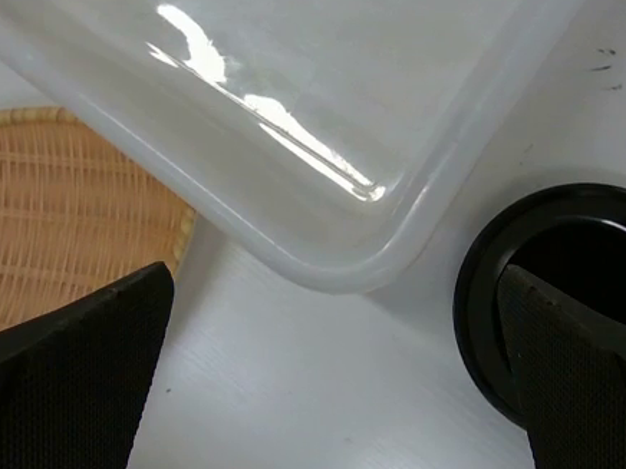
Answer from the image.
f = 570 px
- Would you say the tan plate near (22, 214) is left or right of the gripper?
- I'd say left.
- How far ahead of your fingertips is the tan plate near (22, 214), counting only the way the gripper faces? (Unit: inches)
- The tan plate near (22, 214) is 6.2 in ahead.
